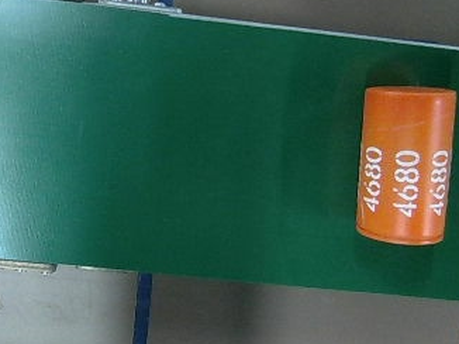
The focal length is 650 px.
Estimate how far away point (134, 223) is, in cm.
37.4
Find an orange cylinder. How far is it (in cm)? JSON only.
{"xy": [409, 120], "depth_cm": 33.5}
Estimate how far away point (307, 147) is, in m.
0.373
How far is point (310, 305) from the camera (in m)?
0.464
